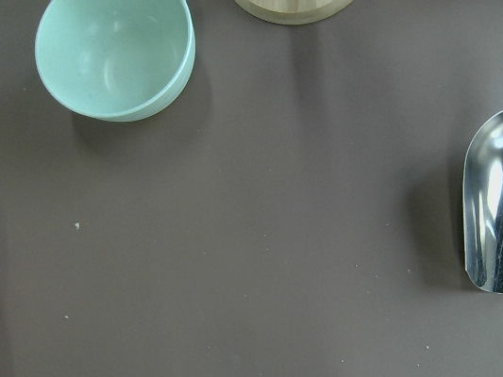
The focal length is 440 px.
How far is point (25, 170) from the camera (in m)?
0.410
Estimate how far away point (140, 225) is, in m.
0.393
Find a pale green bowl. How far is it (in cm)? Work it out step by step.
Pixel: (114, 58)
Edge pixels: (36, 60), (192, 60)
Size in pixels = 192 - 36 = 156 px
Real size ~ 13.0 cm
Depth = focal length * real size / size in pixels = 440 * 13.0 / 156 = 36.7 cm
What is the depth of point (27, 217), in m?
0.404
